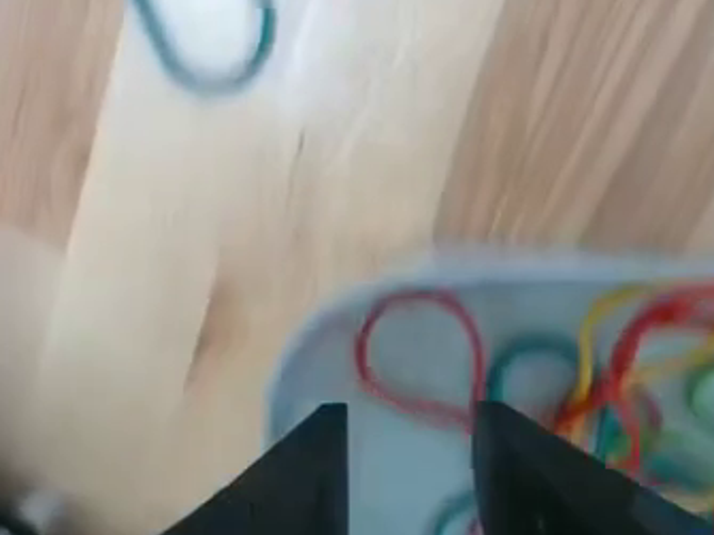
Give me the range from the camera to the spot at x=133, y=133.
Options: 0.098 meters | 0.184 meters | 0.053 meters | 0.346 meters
0.184 meters
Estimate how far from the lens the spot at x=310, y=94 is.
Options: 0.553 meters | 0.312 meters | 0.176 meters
0.176 meters
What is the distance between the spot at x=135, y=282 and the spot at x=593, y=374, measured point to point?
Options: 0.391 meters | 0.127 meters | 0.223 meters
0.127 meters
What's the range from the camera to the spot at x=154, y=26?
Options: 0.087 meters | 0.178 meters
0.178 meters
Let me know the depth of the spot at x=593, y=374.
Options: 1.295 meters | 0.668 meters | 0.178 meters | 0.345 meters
0.178 meters
